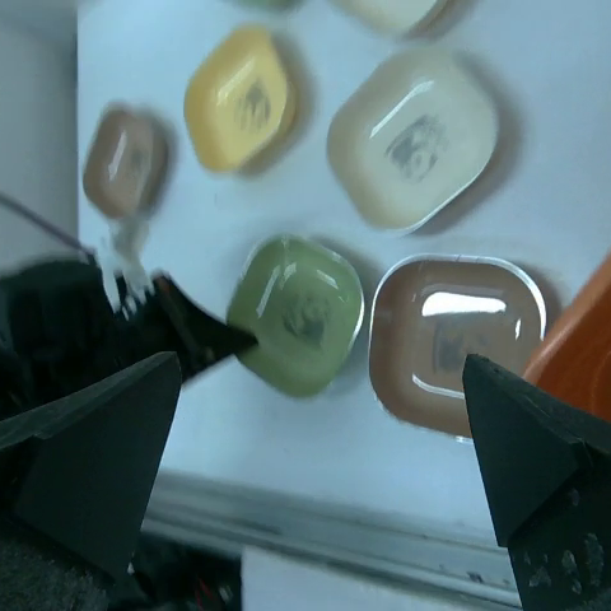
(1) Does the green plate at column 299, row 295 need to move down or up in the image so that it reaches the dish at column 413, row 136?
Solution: Up
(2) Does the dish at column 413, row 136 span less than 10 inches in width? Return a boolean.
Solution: True
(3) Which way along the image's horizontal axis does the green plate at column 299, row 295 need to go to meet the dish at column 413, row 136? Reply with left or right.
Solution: Right
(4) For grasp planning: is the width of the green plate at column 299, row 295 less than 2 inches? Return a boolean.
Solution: False
